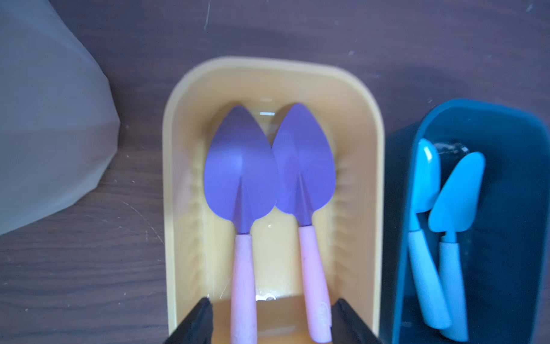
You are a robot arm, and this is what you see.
Which is the closer of the two, the surface at (507, 170) or the surface at (130, 27)? Answer in a sentence.
Answer: In this photo, of the surface at (507, 170) and the surface at (130, 27), the one closer to the camera is the surface at (130, 27).
Measure the straight-line distance from the surface at (507, 170) to the surface at (338, 160). Answer in a sentence.
Answer: The segment joining the surface at (507, 170) and the surface at (338, 160) has a length of 0.198m.
distance from camera to the surface at (112, 270)? Answer in a sentence.
Answer: The surface at (112, 270) sits 0.187m from the camera.
Measure the straight-line distance from the surface at (130, 27) to the surface at (112, 270). Answer in a sentence.
Answer: In the real scene, the surface at (130, 27) and the surface at (112, 270) are separated by 0.217m, point to point.
What is the distance between the camera and the surface at (141, 230)? Answer in a sentence.
Answer: The estimated depth of the surface at (141, 230) from the camera is 0.192m.
How far do you reckon the surface at (141, 230) is from the surface at (281, 2)? Answer in a sentence.
Answer: A string stretched from the surface at (141, 230) to the surface at (281, 2) would measure 0.262m.
